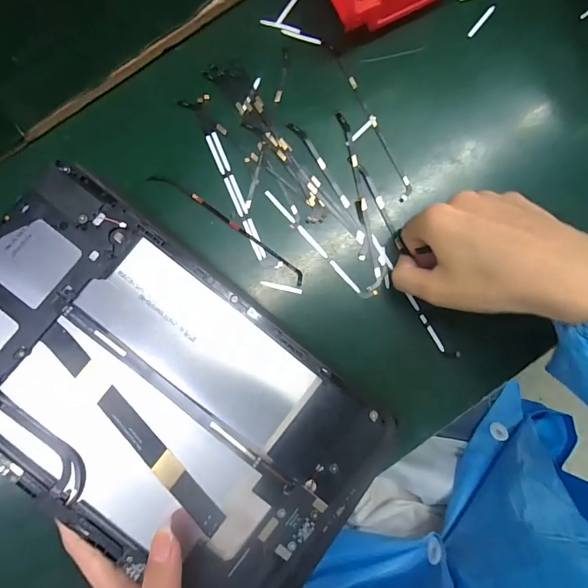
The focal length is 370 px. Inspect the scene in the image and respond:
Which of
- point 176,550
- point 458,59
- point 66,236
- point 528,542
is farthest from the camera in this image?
point 458,59

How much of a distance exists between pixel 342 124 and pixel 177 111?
0.417ft

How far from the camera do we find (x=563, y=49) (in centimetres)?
29.7

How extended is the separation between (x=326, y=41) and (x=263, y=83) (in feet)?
0.197

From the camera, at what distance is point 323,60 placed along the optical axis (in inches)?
11.36

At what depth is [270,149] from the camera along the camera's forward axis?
0.283 m

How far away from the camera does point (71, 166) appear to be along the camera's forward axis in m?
0.212

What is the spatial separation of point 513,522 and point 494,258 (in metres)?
0.225

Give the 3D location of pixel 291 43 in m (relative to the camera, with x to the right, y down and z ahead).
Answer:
(-0.002, -0.196, 0.288)

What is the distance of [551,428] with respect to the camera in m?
0.487

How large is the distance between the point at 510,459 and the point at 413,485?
99mm

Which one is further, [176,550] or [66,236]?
[66,236]

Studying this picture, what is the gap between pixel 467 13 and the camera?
0.293m

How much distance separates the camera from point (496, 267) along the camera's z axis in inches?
8.13

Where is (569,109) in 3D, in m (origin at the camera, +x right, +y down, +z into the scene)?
(0.220, -0.148, 0.295)

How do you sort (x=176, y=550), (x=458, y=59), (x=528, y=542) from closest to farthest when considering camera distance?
(x=176, y=550) < (x=528, y=542) < (x=458, y=59)

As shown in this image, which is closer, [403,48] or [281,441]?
[281,441]

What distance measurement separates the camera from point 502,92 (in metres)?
0.300

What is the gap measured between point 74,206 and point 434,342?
256mm

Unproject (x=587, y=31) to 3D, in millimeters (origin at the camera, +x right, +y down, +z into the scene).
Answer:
(235, -211, 296)

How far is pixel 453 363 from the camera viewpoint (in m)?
0.281

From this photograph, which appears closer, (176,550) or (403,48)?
(176,550)
